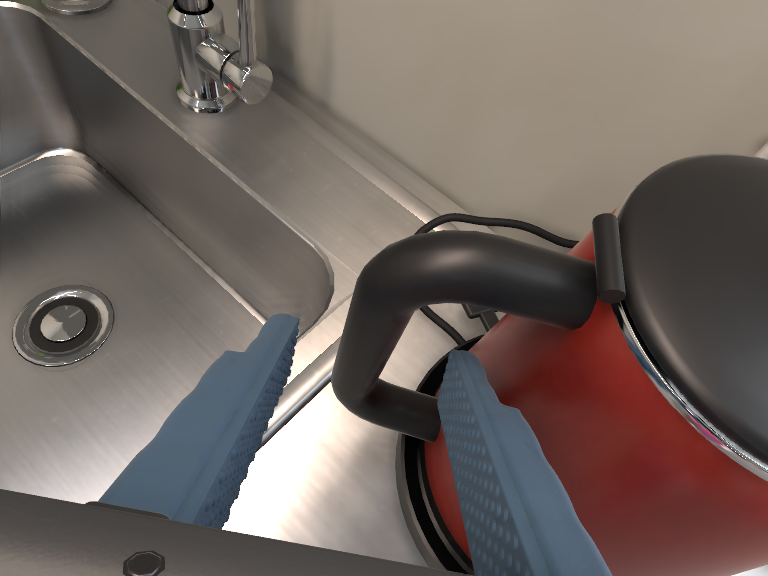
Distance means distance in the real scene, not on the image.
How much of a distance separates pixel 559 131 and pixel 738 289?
22.4 centimetres

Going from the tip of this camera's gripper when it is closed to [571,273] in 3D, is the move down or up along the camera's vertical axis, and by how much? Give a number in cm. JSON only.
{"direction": "up", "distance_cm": 3.3}

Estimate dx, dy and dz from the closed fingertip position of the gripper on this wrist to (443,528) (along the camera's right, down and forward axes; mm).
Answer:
(38, 102, 82)

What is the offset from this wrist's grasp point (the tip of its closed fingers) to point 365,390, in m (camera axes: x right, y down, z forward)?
(-0.003, 0.020, 0.042)

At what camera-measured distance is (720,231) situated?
157mm

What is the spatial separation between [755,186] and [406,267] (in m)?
0.116

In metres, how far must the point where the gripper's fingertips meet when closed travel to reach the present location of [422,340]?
0.174

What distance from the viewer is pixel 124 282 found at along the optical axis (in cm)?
55.7

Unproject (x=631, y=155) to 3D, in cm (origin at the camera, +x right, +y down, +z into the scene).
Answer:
(15.0, -8.0, 32.1)

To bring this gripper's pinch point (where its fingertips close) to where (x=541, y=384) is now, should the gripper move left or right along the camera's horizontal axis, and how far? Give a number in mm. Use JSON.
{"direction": "right", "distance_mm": 61}

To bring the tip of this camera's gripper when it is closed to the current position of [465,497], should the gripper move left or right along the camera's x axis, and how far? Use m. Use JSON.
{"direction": "right", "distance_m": 0.028}

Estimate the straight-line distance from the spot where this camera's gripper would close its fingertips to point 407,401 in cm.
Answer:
8.0

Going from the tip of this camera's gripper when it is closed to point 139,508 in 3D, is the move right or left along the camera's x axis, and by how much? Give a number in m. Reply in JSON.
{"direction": "left", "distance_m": 0.035}

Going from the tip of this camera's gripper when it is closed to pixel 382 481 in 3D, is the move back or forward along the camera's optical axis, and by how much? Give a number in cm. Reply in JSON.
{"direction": "forward", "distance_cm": 11.6}

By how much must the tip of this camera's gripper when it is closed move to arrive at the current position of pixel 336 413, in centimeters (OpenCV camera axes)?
(-2.5, 5.2, 13.4)

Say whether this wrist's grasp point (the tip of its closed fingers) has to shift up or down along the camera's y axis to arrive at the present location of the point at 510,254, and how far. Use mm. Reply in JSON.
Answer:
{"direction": "up", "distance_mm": 39}

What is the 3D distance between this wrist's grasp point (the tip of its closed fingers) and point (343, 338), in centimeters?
1.8

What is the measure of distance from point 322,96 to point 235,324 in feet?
0.797

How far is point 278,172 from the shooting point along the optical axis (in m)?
0.438

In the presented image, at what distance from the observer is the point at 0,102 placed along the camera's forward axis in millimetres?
565
